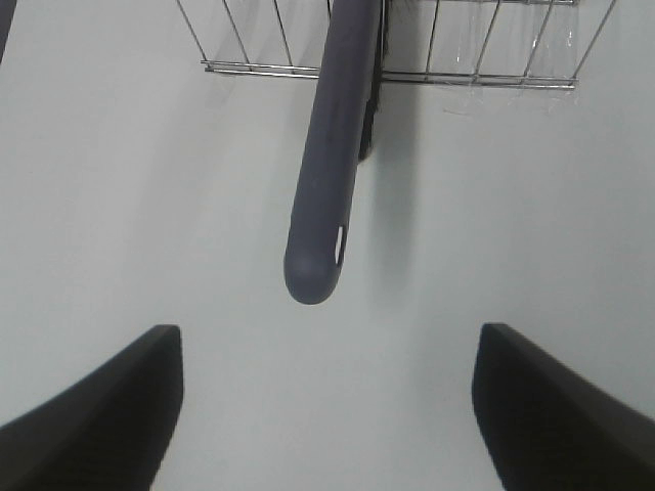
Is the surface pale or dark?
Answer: Pale
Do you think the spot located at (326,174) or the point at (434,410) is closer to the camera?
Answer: The spot located at (326,174)
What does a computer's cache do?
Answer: It keeps frequently used data close at hand so it can be accessed faster.
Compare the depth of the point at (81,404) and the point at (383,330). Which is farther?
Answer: The point at (383,330)
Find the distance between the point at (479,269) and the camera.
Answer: 370 mm
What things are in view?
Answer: A long dark rounded bar, part of a metal wire rack, a pale surface, and two dark gripper fingertips are in view.
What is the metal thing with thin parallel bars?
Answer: It looks like a wire rack or basket.
